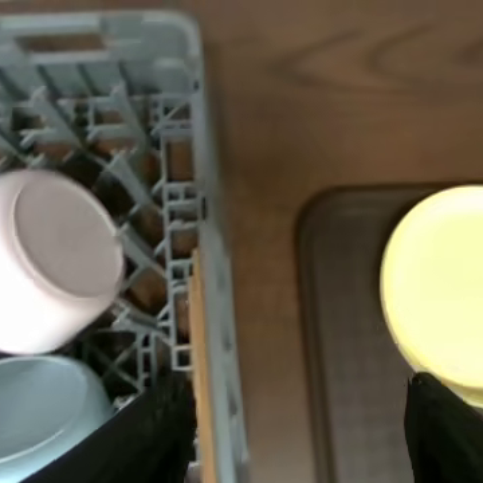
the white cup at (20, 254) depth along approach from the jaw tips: 13 centimeters
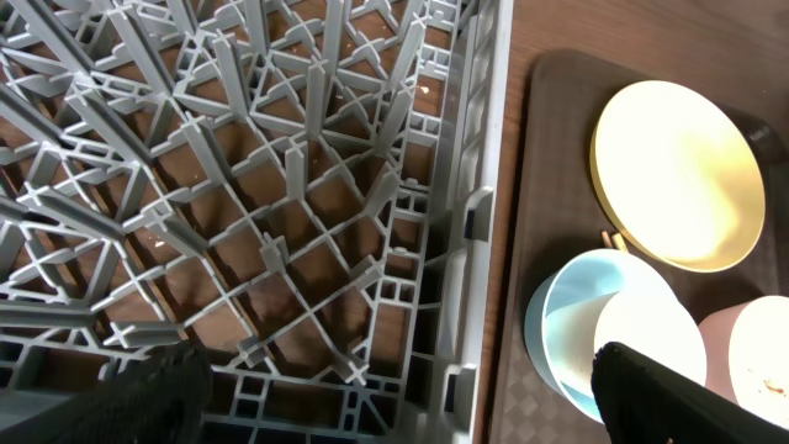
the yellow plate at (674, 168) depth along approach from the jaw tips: 30 centimeters
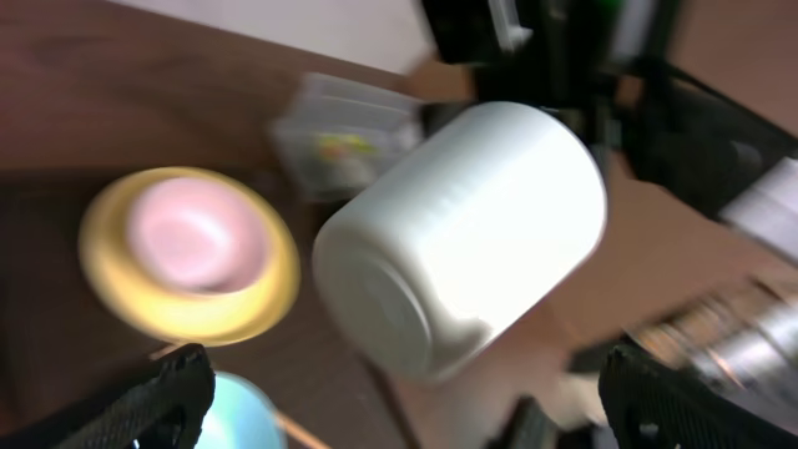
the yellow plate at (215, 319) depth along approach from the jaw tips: 22 centimeters
